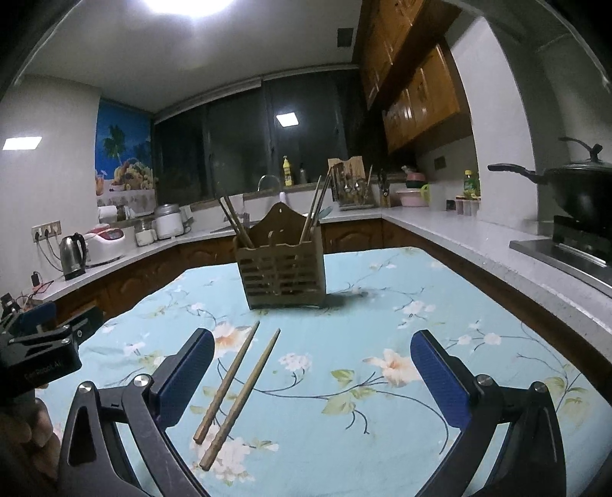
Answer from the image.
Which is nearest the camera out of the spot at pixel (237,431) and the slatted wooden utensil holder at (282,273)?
The closer one is the spot at pixel (237,431).
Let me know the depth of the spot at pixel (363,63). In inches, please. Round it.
Depth: 57in.
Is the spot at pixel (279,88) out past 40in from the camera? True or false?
true
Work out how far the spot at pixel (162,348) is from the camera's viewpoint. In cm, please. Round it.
That's 30cm.
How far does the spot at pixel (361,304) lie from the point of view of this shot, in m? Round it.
The depth is 0.40m.
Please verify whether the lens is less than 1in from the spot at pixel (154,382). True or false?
false
